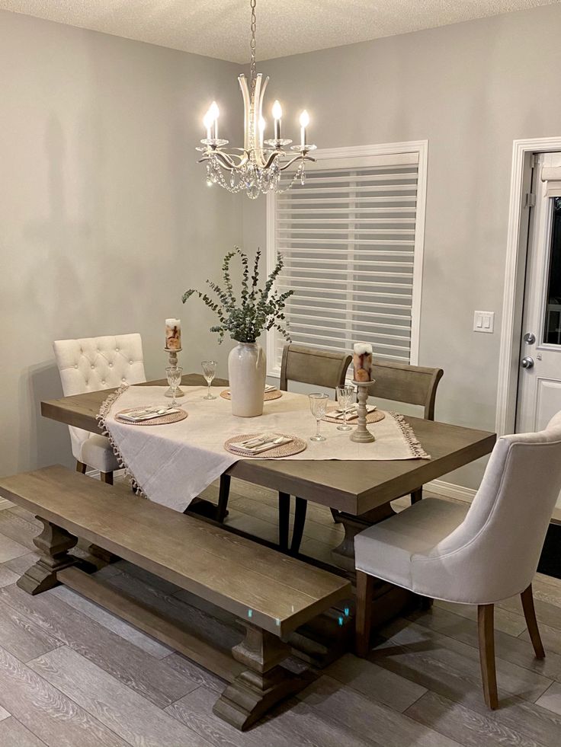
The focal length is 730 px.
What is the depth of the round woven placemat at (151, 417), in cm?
319.0
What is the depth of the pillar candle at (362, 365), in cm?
280.3
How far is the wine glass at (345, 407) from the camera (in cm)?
306.2
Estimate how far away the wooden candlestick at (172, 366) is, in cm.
365.2
